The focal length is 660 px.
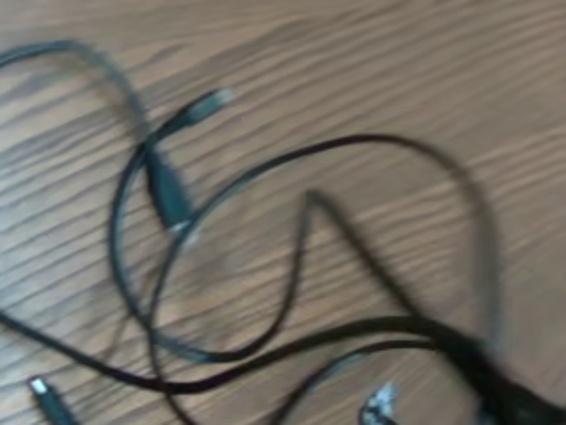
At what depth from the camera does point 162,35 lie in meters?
0.33

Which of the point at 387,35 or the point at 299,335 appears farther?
the point at 387,35

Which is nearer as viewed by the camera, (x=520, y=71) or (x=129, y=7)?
(x=129, y=7)

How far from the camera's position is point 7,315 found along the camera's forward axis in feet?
0.85

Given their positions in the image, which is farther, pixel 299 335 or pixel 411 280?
pixel 411 280

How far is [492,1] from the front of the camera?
0.53m

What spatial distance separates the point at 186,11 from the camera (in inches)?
13.52

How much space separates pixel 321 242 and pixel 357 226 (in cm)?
3.1

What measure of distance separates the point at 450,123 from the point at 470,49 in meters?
0.07

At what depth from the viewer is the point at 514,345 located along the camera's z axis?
47.6 cm

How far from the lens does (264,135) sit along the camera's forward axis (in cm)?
36.4

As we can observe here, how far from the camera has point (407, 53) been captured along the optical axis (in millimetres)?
453

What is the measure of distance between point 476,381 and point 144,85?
286mm

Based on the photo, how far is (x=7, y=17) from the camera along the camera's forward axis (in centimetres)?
27.9

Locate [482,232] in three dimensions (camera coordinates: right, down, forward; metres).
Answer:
(0.133, 0.014, 0.472)

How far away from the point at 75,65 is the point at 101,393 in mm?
152

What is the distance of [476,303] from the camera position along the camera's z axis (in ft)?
1.50

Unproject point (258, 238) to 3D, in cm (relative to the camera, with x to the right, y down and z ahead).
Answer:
(-1.4, 1.4, 35.0)

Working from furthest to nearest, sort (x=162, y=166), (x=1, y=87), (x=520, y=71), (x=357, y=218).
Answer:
(x=520, y=71) → (x=357, y=218) → (x=162, y=166) → (x=1, y=87)

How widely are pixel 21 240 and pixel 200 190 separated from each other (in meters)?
0.10

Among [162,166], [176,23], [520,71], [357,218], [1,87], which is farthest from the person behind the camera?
[520,71]

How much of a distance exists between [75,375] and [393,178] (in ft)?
0.77

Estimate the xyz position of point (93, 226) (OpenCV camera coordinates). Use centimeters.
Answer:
(-8.7, 0.6, 29.2)
